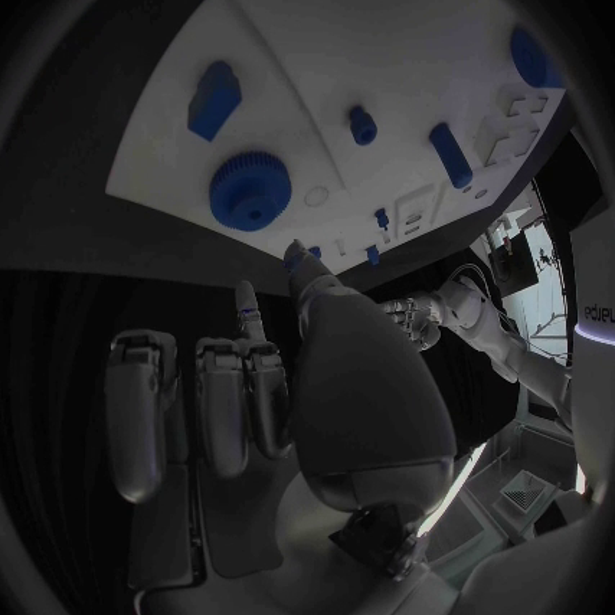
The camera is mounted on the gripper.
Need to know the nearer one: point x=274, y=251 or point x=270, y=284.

point x=274, y=251

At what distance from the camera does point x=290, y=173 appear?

about 5.2 in

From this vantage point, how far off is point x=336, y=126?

about 3.6 in

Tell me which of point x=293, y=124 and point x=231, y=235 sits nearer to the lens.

point x=293, y=124

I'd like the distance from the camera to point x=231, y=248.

about 7.9 in

